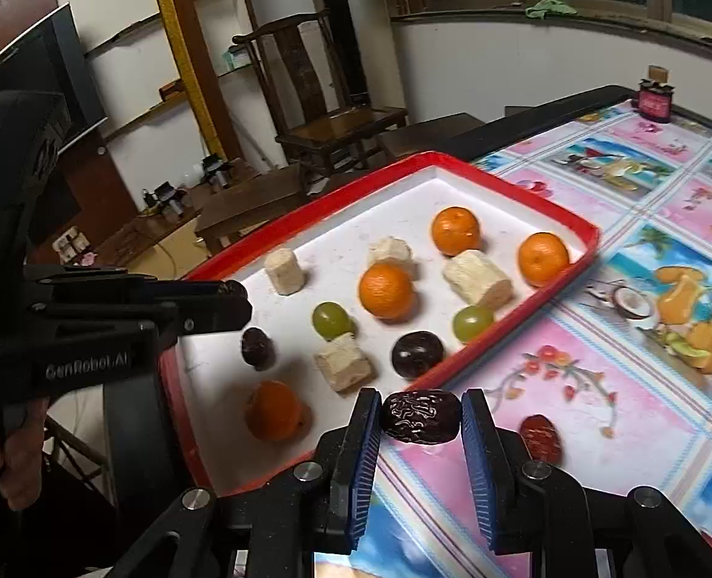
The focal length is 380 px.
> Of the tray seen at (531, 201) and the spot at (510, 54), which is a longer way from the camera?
The spot at (510, 54).
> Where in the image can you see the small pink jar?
(656, 103)
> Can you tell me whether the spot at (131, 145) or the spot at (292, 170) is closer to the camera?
The spot at (292, 170).
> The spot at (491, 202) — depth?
30.5 centimeters.
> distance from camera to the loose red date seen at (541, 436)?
15.0 centimeters.
